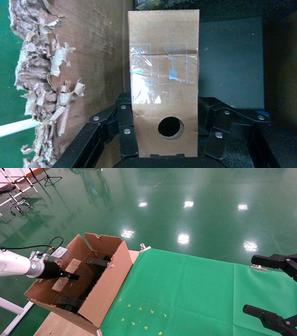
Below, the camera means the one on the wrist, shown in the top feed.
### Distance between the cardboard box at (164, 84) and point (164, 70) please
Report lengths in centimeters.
Looks like 1.2 cm.

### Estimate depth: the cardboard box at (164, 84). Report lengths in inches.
5.0 in, roughly.

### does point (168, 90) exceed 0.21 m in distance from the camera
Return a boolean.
false

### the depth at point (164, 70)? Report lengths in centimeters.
Looks like 12.7 cm.

